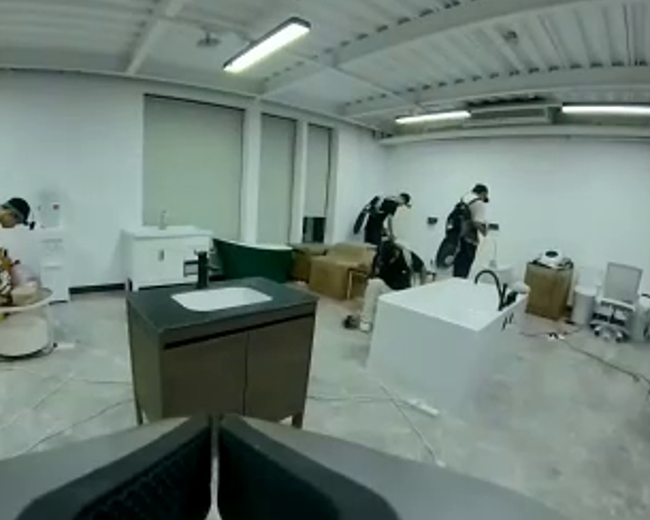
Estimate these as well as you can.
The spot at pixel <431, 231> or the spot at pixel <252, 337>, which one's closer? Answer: The spot at pixel <252, 337>.
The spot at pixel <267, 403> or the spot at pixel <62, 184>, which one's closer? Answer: The spot at pixel <267, 403>.
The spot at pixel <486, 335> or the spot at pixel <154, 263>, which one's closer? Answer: The spot at pixel <486, 335>.
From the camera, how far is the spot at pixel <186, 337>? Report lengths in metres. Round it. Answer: About 1.0 meters.
